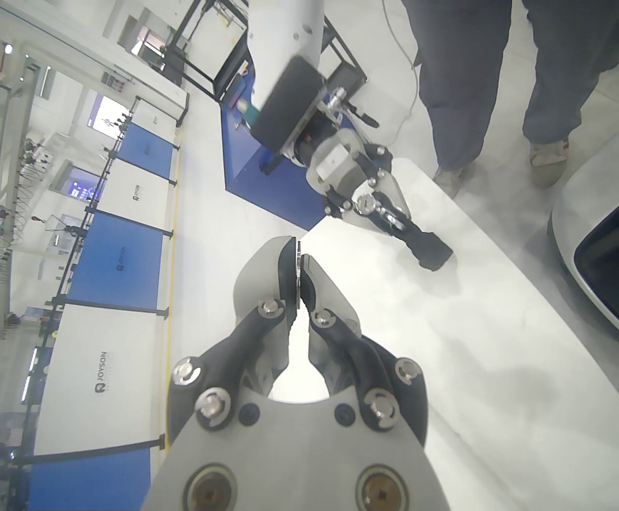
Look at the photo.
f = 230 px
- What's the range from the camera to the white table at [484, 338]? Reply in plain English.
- The depth of the white table at [484, 338] is 33.8 cm.
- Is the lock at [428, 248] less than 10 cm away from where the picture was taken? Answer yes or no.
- no
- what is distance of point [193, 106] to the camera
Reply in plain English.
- Point [193, 106] is at a depth of 547.9 cm.
